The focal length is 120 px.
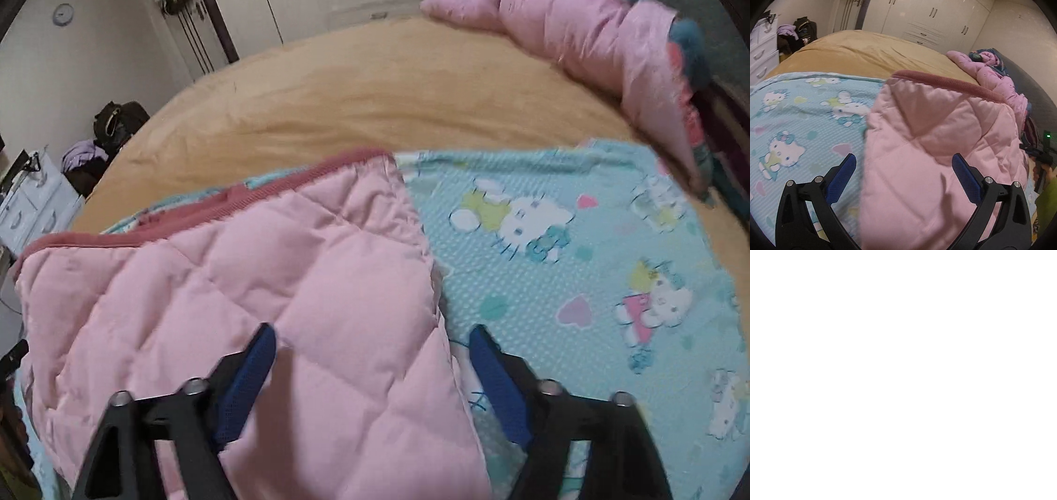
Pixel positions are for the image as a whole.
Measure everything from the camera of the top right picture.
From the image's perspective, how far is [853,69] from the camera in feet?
1.190

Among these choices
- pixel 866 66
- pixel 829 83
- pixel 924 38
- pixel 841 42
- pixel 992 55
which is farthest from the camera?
pixel 924 38

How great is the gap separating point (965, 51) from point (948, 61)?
5.367ft

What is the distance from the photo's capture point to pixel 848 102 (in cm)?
25.9

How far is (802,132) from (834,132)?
0.241 feet

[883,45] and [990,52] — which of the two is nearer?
[883,45]

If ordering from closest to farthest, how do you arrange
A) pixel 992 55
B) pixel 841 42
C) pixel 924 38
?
pixel 841 42 < pixel 992 55 < pixel 924 38

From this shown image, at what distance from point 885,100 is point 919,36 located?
2.397 metres

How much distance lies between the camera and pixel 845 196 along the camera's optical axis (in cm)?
13.8

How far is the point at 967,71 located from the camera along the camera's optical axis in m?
1.120

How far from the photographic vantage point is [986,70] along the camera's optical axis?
90.7 cm

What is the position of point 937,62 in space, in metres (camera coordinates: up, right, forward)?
(0.495, 0.282, 0.863)

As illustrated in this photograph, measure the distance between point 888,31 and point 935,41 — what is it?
0.973 metres

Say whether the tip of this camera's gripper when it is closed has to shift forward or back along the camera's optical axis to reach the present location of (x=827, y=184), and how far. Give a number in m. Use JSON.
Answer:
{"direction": "back", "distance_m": 0.073}

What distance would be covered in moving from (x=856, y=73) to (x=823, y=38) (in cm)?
66.7

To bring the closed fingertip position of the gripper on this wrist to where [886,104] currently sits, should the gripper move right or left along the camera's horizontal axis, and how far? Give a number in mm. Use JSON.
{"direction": "left", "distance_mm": 26}

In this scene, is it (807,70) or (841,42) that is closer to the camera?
(807,70)

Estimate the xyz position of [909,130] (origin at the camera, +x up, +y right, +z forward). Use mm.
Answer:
(-12, 10, 180)

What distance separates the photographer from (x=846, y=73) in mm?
335

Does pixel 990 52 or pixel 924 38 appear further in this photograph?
pixel 924 38

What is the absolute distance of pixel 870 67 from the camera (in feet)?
1.341

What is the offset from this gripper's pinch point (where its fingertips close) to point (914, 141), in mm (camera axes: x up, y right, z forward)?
(7, 17, 47)

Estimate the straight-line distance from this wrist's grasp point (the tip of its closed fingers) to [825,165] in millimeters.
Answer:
136

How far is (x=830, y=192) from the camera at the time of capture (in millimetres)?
57

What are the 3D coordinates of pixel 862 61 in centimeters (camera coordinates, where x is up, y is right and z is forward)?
(25.7, -17.3, 43.0)

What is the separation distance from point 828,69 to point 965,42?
9.246ft

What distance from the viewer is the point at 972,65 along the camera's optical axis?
105.6 cm
